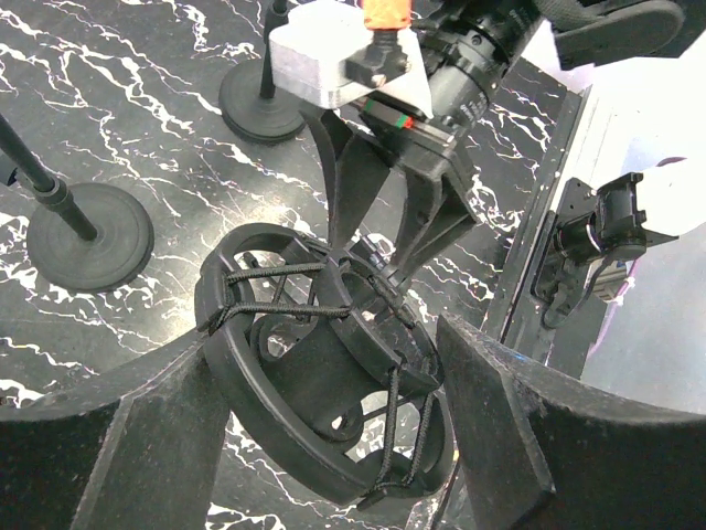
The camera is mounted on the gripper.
How far away does the spot at <441, 298> sit from the point where this was shot?
=> 53.4 cm.
How far away from the viewer does the spot at <371, 166> sit?
=> 30.5 cm.
Depth estimate for the spot at <628, 264>, please.
=> 62.4 cm.
Now determine: the spot at <512, 195> or the spot at <649, 140>, which is farther from the camera?
=> The spot at <649, 140>.
Which is the more faraway one, the spot at <478, 487> or the spot at <639, 141>?
=> The spot at <639, 141>.
Distance between the spot at <639, 141> and the spot at <371, 166> please
=> 61.2 cm.
